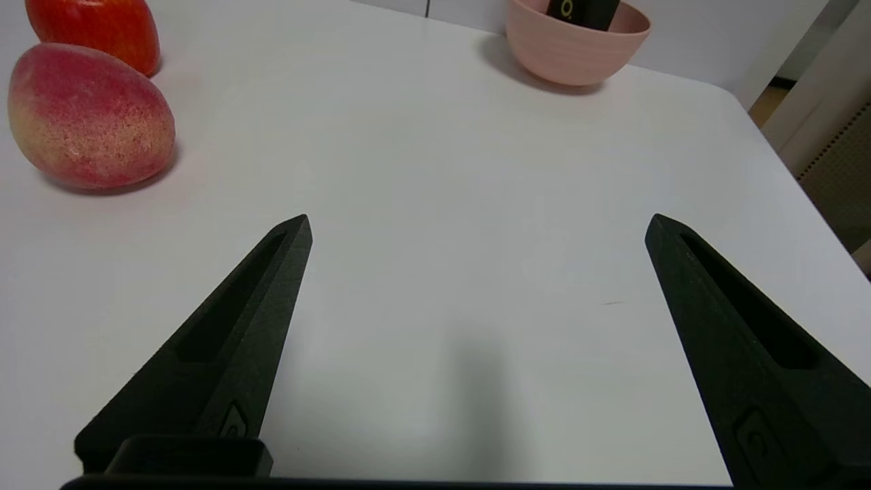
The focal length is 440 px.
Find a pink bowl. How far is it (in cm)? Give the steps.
Pixel: (569, 53)
Opposite edges: (508, 41), (640, 45)
Apparent size = sqrt((640 - 508)^2 + (45 - 41)^2) = 132 px
Physical size ≈ 12.5 cm
Depth = focal length * physical size / apparent size = 440 * 12.5 / 132 = 41.7 cm
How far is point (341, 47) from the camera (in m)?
0.450
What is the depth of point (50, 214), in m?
0.245
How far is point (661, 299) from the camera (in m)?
0.272
